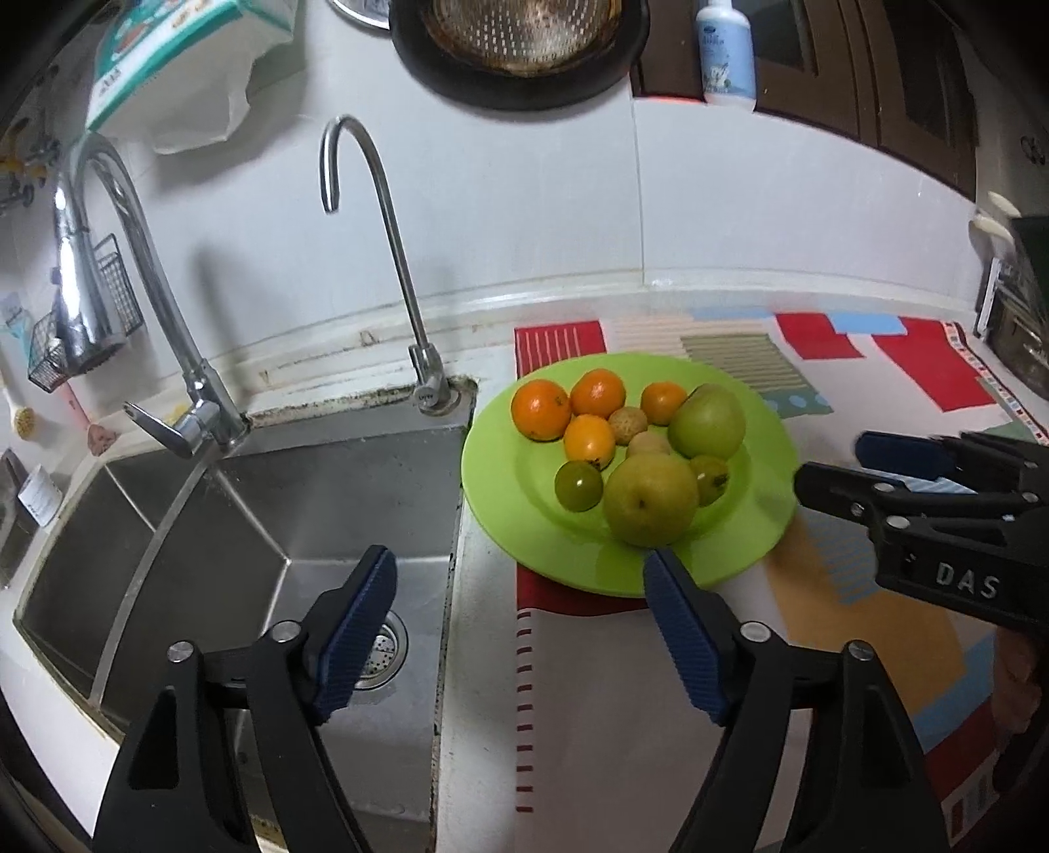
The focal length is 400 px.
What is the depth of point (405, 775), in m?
0.29
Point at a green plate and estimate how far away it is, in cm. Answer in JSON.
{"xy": [508, 472], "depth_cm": 24.9}
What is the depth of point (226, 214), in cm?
30.8
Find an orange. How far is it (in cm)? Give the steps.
Pixel: (598, 395)
Endpoints: (572, 388), (625, 396)
Span in pixels = √((625 - 572)² + (396 - 388)²) = 54 px
Real span ≈ 3.6 cm
Distance = focal length × real span / span in pixels = 400 × 3.6 / 54 = 26.7 cm
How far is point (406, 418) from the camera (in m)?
0.37
